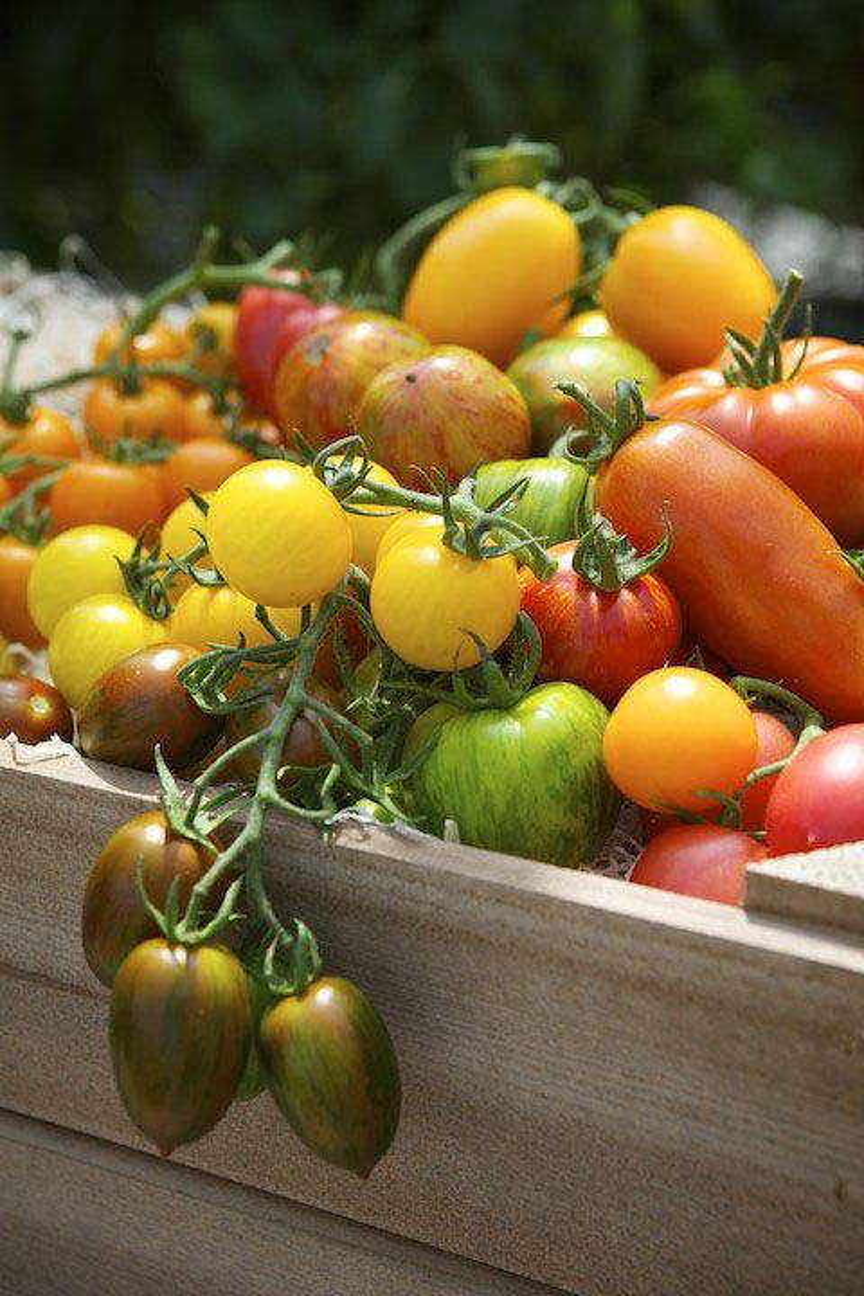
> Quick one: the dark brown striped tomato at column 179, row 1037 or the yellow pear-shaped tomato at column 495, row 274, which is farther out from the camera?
yellow pear-shaped tomato
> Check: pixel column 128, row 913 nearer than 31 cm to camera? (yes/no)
No
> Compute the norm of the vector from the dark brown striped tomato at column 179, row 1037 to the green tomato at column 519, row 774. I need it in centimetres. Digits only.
11.2
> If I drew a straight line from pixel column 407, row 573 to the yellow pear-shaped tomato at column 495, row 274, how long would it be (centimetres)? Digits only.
23.6
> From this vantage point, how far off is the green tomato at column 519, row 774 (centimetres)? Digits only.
62.4
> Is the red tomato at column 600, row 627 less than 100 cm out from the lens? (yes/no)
Yes
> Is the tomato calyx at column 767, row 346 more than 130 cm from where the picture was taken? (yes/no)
No
